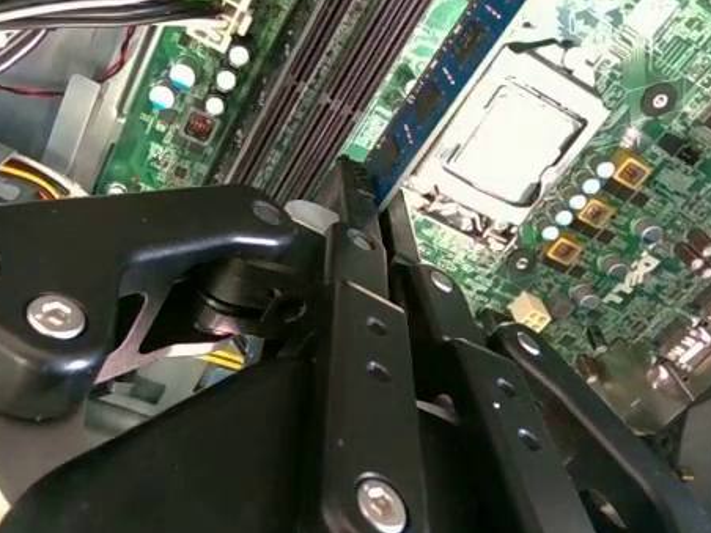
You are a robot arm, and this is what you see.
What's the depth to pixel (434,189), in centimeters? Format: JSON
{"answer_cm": 22.2}
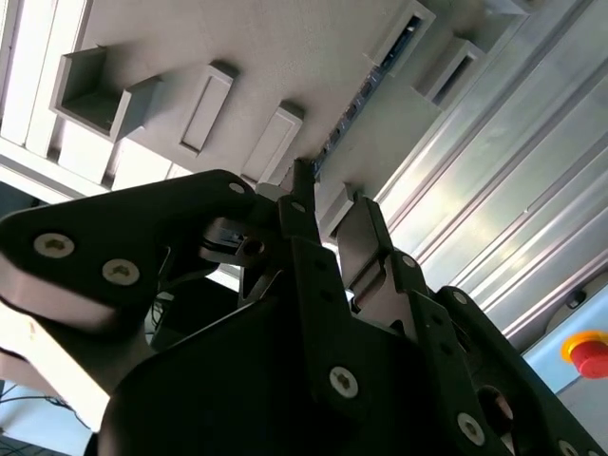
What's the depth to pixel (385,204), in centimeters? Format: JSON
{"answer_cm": 27.8}
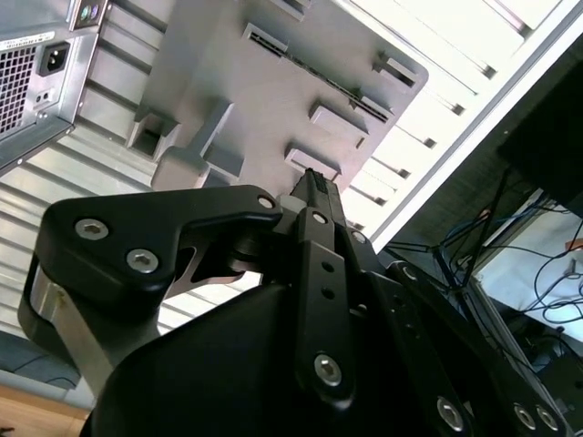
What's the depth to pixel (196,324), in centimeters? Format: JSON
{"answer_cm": 7.2}
